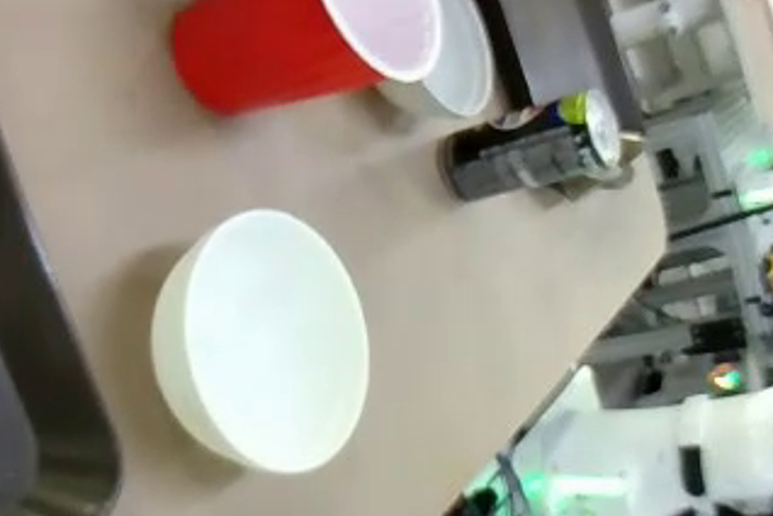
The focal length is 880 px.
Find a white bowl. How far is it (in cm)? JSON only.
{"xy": [263, 339], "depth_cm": 37.6}
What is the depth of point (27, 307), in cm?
30.9
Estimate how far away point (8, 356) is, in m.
0.314
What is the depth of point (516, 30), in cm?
74.3
